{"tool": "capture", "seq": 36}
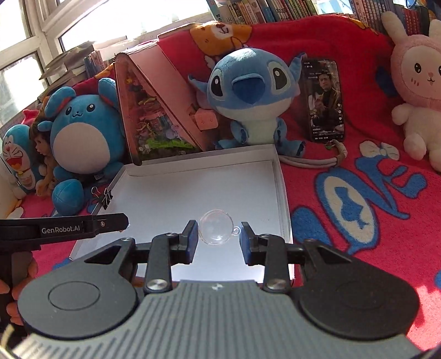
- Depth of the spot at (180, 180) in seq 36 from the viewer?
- Around 360 millimeters.
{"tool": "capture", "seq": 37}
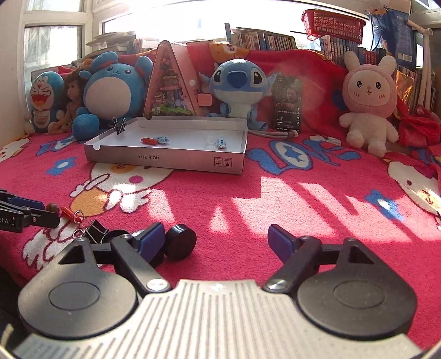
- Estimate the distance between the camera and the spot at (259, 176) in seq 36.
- Around 323 millimeters.
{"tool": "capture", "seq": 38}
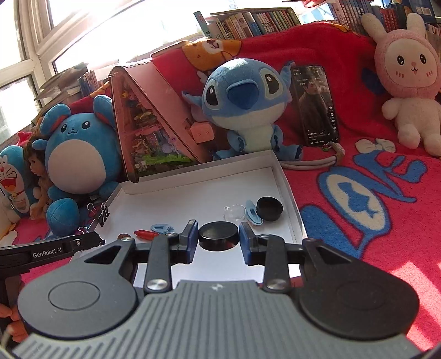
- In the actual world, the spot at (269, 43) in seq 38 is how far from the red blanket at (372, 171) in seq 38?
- Around 313 millimeters.
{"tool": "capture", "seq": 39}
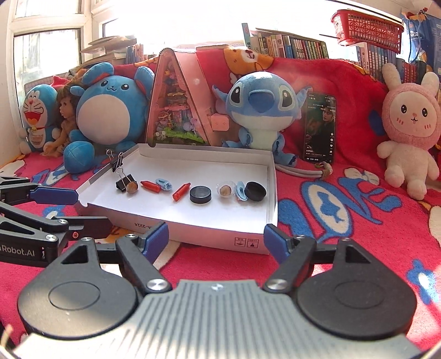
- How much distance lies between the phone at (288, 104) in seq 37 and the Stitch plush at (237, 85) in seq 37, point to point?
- Around 167 millimeters.
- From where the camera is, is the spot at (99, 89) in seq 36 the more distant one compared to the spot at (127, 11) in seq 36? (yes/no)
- No.
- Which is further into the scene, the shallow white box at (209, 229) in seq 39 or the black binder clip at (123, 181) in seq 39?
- The black binder clip.
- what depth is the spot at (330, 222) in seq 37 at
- Around 212 millimeters.
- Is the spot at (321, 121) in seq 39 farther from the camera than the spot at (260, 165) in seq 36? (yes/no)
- Yes.
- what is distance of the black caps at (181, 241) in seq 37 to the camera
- Around 166 millimeters.
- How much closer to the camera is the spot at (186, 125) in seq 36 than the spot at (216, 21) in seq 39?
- 233 millimeters.
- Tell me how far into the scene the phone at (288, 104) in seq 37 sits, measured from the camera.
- Around 526 millimeters.
